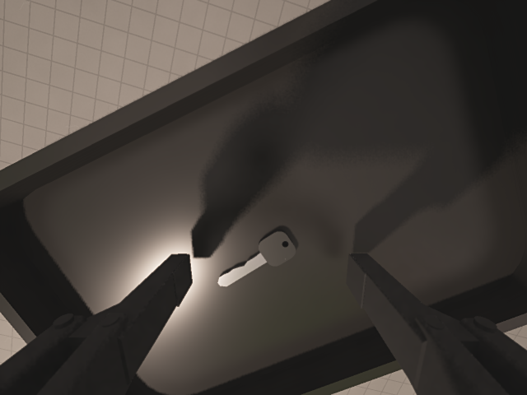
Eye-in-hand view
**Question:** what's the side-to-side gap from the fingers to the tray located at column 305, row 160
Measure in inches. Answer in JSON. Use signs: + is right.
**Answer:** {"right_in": 0.8}

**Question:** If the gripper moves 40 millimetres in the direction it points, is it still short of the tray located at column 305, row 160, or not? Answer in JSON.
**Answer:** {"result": false}

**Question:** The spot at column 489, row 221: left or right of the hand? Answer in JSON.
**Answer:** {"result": "right"}

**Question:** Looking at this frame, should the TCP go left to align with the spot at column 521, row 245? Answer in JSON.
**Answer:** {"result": false}

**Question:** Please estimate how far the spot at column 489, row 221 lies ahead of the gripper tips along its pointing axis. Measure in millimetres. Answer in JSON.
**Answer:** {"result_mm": 19}

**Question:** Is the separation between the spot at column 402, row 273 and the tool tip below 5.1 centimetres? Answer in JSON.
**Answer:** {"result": false}

